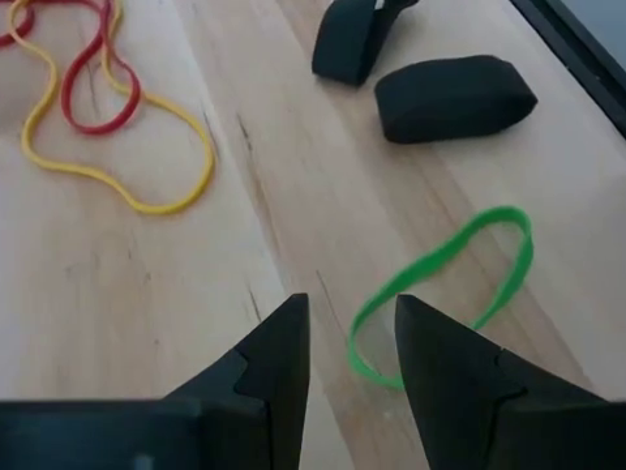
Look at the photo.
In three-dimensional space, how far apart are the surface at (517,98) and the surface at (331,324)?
Best guess: 10.4 centimeters.
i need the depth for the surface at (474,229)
Approximately 14.7 centimeters.
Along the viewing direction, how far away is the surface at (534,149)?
The camera is 15.9 centimeters from the surface at (534,149).
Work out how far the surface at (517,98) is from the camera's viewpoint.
I'd estimate 15.0 centimeters.
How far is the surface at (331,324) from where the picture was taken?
It's roughly 13.6 centimeters from the lens.
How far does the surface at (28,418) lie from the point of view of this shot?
Its depth is about 3.5 centimeters.
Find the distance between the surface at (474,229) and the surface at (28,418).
Roughly 13.9 centimeters.
